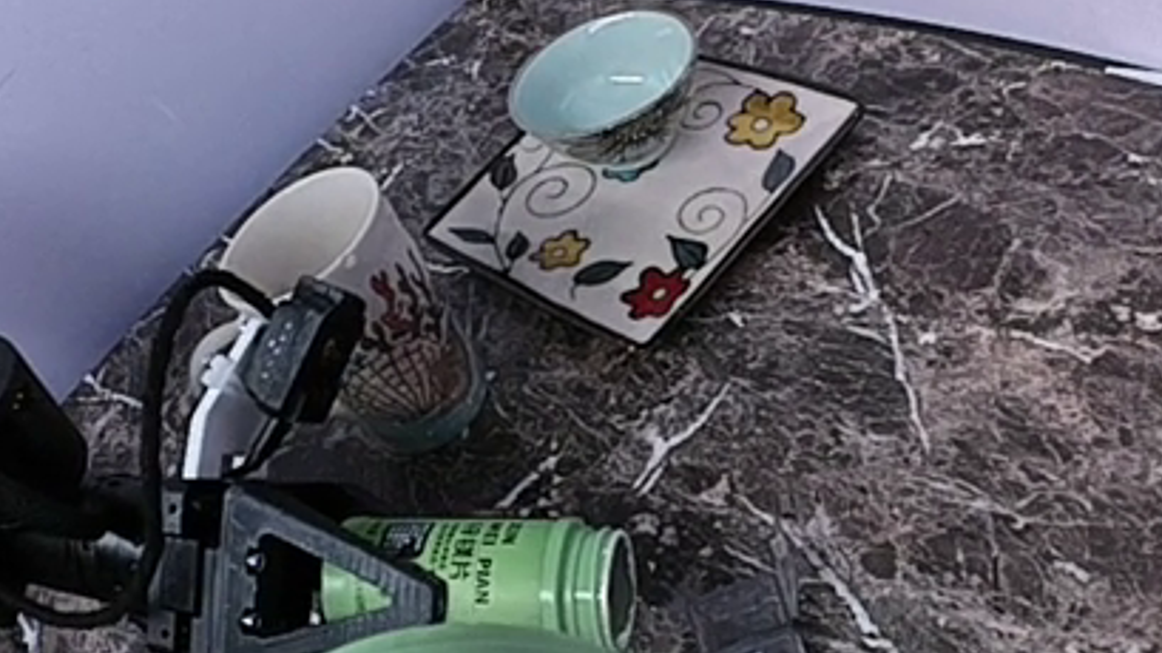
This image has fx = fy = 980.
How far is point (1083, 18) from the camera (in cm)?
48.1
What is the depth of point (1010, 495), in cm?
35.6
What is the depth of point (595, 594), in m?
0.302
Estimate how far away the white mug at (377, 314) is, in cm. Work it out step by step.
Physical span ≈ 15.7 cm
Endpoints: (276, 196), (470, 422)
Span in the image = √((470 - 276)² + (422 - 196)²) = 298 px
Depth = focal length × physical span / span in the image = 980 × 15.7 / 298 = 51.6 cm
